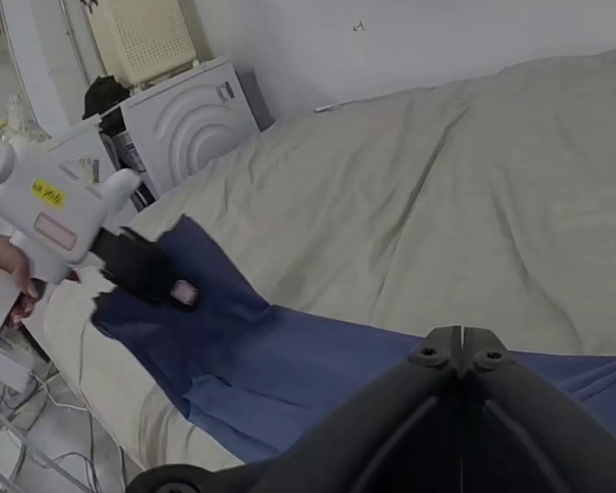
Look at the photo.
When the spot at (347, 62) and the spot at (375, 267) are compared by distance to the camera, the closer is the spot at (375, 267).
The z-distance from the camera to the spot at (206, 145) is 1579 millimeters.
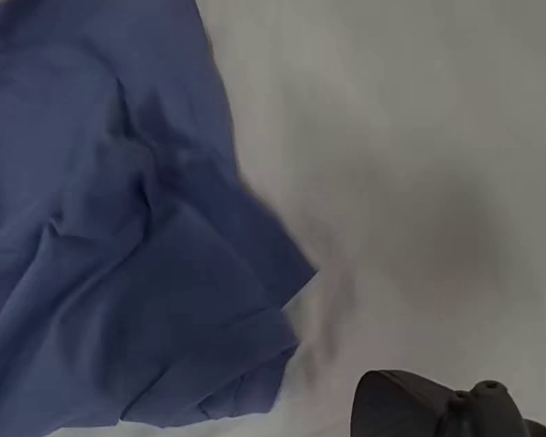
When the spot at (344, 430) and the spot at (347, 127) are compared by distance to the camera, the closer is the spot at (344, 430).
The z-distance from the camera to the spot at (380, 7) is 234 millimeters.
